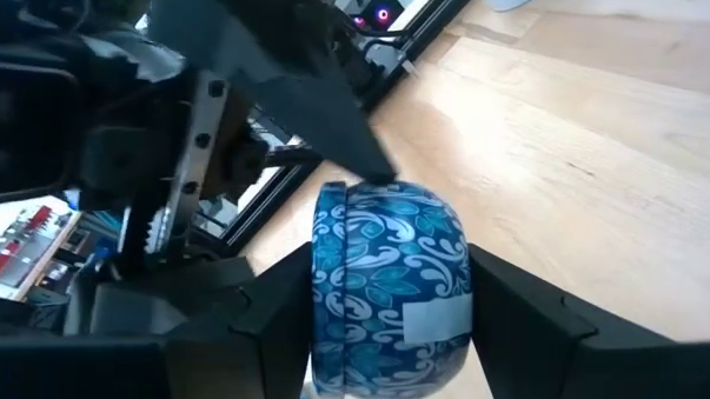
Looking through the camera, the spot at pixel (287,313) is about 73 mm away.
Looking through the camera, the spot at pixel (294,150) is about 574 mm away.
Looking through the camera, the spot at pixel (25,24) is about 115 mm away.
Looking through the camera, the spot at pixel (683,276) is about 184 mm away.
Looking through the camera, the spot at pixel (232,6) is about 98 mm away.
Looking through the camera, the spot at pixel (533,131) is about 307 mm away.
